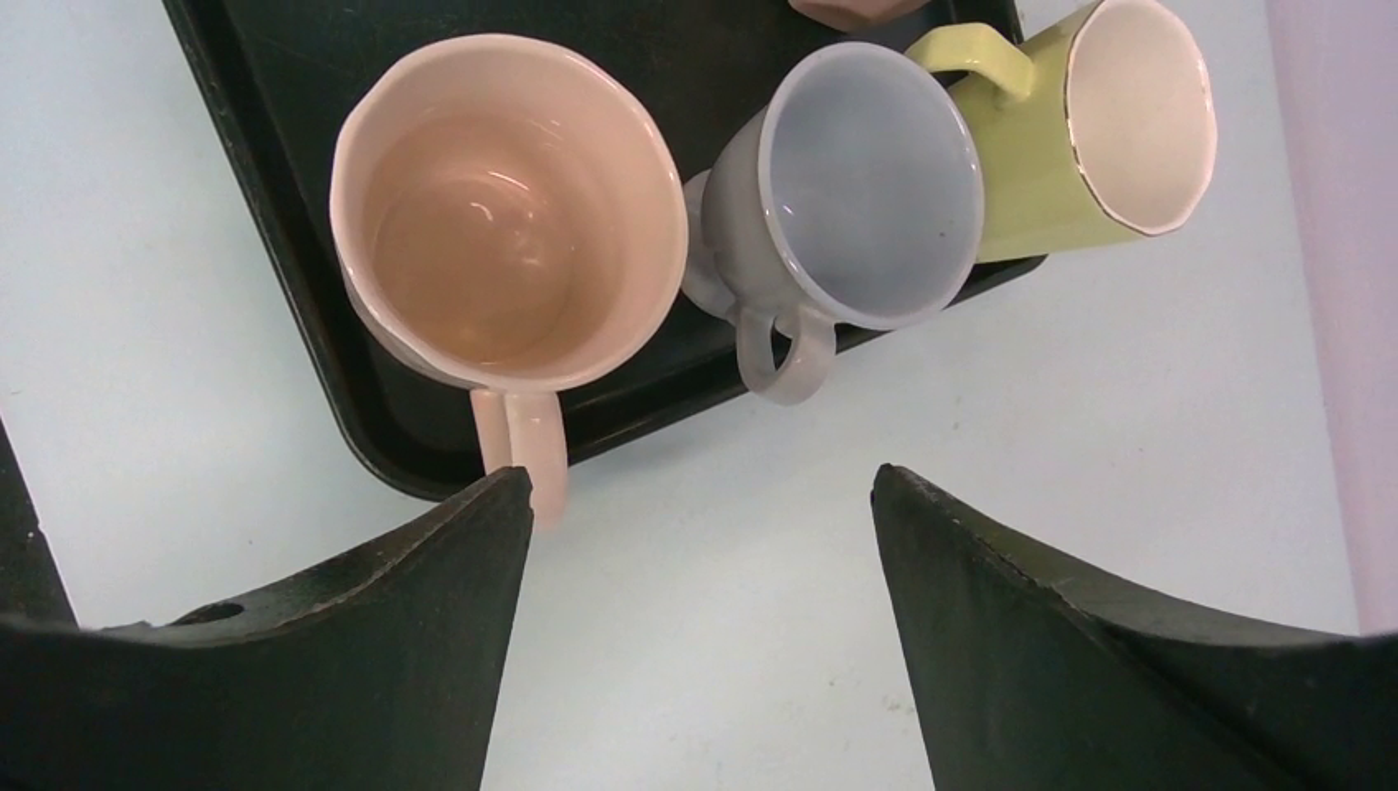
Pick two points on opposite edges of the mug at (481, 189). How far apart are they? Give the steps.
Actual size ≈ 8.7 cm
Edge pixels: (385, 74), (624, 360)
Size in the image = √((624 - 385)² + (360 - 74)²) = 373 px
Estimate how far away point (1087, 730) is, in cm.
6.8
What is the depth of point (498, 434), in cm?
18.8
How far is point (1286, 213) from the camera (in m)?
0.49
